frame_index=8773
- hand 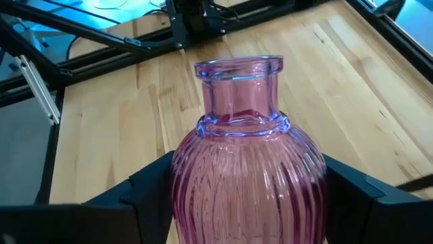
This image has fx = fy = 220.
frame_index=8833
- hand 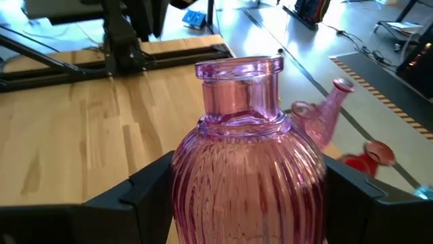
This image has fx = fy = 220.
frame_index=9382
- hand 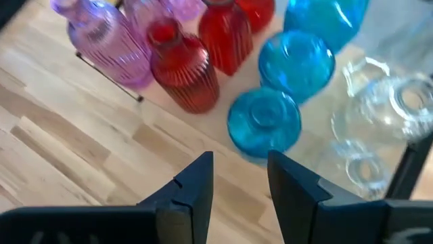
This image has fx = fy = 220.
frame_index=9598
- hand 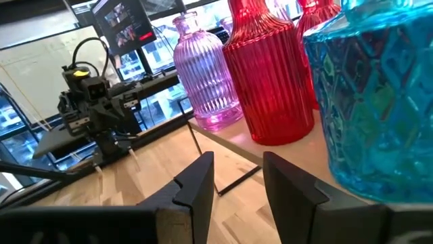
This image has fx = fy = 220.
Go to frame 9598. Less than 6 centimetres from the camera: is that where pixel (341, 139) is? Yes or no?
no
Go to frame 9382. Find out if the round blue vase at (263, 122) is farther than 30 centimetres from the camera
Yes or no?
no
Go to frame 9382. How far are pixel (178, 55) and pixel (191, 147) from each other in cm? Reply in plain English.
The Euclidean distance from pixel (178, 55) to pixel (191, 147) measures 26.2 centimetres.
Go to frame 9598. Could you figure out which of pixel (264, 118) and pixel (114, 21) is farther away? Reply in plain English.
Of pixel (264, 118) and pixel (114, 21), the one with the larger depth is pixel (114, 21).
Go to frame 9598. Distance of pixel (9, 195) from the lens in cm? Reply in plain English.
The depth of pixel (9, 195) is 71.0 centimetres.
